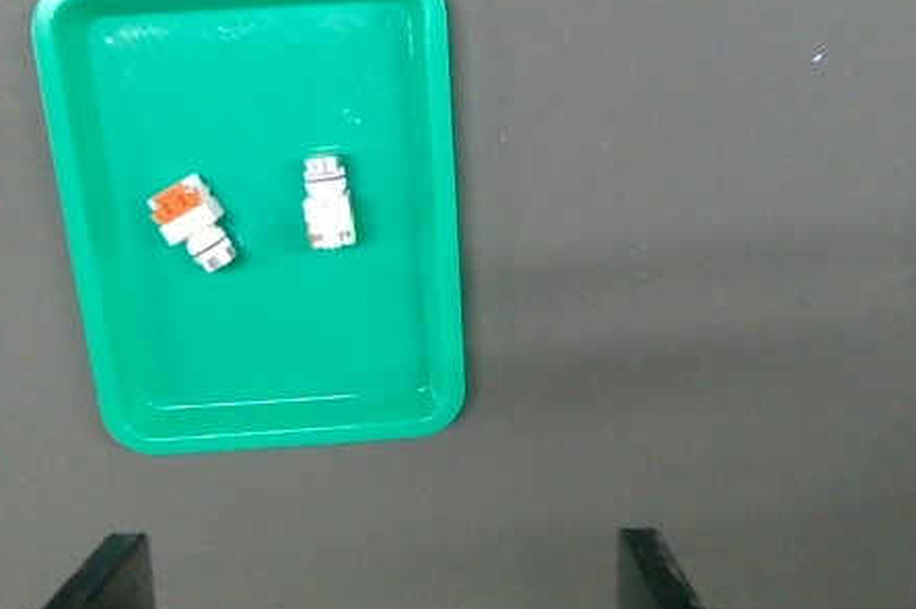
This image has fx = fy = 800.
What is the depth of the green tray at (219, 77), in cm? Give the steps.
True size: about 26.1 cm
Edges: (64, 218), (452, 196)
Size in the image = sqrt((452 - 64)^2 + (218 - 196)^2) = 389 px
Distance = focal length * true size / size in the image = 800 * 26.1 / 389 = 53.7 cm
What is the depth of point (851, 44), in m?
0.56
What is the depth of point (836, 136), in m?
0.57
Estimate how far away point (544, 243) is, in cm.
58.3
